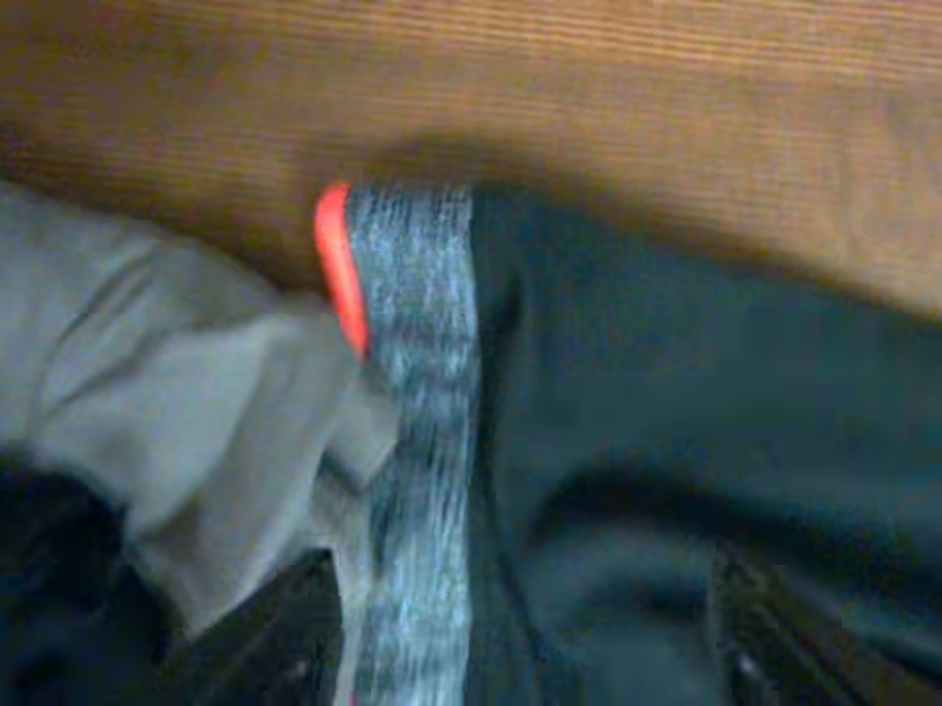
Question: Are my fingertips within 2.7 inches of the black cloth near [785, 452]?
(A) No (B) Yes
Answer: A

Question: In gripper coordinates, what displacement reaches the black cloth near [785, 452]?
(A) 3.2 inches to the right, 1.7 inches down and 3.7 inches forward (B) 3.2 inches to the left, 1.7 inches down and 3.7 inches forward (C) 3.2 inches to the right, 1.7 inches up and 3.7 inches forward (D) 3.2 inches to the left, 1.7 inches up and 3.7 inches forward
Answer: A

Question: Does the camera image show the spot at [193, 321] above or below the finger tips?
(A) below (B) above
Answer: B

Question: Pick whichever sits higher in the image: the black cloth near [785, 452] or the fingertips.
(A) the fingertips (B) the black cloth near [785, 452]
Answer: B

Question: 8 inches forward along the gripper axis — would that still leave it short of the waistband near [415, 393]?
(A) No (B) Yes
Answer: A

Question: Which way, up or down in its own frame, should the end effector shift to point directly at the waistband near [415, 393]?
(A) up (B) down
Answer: B

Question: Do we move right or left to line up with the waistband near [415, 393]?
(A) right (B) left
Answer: B

